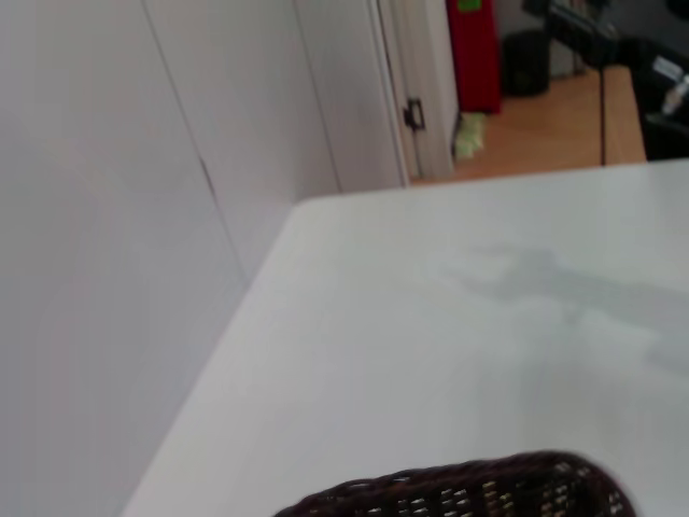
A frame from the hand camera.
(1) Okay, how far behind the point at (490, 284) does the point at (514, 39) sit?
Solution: 211.3 centimetres
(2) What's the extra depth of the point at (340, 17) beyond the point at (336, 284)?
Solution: 54.2 centimetres
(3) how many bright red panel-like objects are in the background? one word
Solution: One
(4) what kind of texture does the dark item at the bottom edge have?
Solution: It has a woven, wicker-like texture with small gaps.
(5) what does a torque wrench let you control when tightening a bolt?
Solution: The tightening torque
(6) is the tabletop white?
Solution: Yes, the tabletop is white.
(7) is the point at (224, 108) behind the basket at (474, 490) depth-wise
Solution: yep
